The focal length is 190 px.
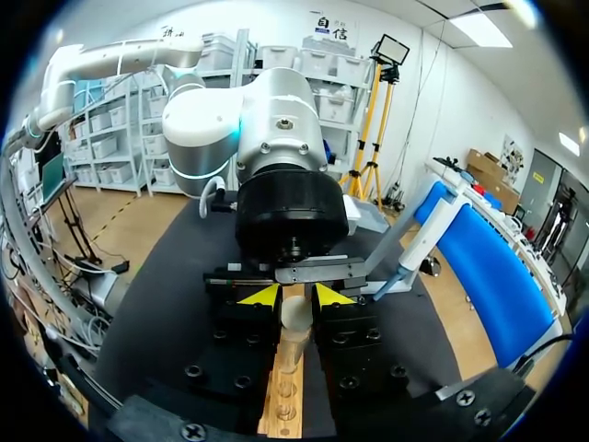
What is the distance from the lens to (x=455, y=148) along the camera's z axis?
2089 mm

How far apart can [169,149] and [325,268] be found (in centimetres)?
23.1

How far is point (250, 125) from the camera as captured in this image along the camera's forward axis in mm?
180

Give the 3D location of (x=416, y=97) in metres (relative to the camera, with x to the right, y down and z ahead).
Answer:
(1.479, -1.481, 1.770)

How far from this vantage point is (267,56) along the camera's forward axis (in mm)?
1222

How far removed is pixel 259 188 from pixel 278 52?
173.5 centimetres

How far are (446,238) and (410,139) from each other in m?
2.50

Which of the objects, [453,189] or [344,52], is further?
[344,52]

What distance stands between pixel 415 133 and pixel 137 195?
3.75 meters

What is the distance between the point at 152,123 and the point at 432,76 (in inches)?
147.49

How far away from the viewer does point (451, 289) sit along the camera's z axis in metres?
1.28

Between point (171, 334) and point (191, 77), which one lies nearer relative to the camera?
point (171, 334)

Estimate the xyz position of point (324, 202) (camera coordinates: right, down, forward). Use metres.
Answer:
(0.013, -0.007, 0.096)

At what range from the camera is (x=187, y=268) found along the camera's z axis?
0.37m

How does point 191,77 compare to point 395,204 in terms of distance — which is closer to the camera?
point 191,77

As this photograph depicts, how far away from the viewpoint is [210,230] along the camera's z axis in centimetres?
48.5

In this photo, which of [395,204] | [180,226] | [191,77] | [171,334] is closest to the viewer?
[171,334]

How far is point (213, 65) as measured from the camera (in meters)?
1.24

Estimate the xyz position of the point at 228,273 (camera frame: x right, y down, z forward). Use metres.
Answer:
(-0.057, 0.047, 0.147)

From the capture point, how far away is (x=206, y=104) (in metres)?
0.18

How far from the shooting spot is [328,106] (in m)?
1.44

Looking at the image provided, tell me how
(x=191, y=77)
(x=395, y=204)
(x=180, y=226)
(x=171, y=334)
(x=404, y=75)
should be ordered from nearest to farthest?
(x=171, y=334) → (x=191, y=77) → (x=180, y=226) → (x=404, y=75) → (x=395, y=204)

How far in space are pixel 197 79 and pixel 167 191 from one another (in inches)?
81.74
